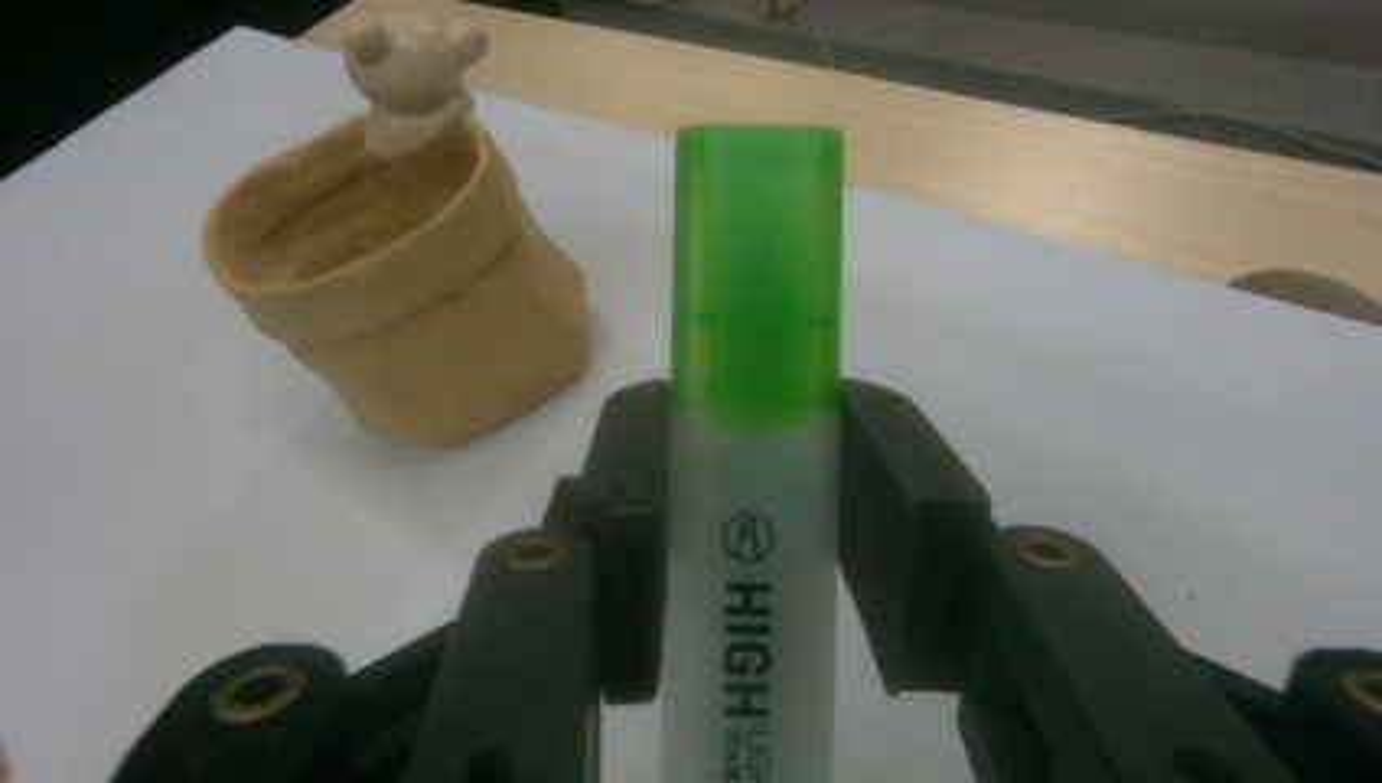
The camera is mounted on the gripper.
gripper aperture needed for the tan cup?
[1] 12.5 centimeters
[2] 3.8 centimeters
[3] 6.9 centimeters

[3]

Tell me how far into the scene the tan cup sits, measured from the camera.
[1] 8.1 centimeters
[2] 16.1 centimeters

[2]

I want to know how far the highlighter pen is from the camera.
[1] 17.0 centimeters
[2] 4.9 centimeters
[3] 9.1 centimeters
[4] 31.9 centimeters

[3]

